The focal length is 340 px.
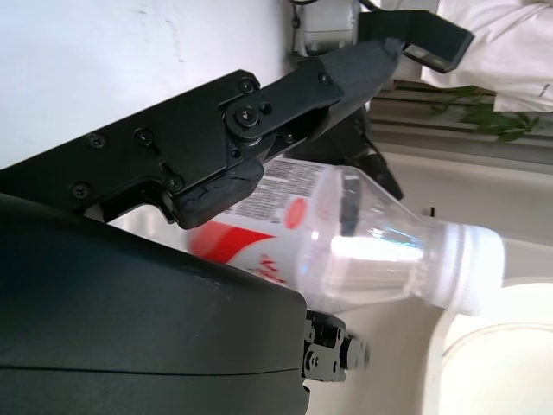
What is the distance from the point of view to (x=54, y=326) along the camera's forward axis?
0.05 metres

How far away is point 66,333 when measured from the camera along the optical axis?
0.163ft

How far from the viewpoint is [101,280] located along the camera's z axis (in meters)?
0.05

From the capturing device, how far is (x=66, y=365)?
0.162 ft

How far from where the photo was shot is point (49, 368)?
4.8 cm

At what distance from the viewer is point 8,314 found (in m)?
0.04
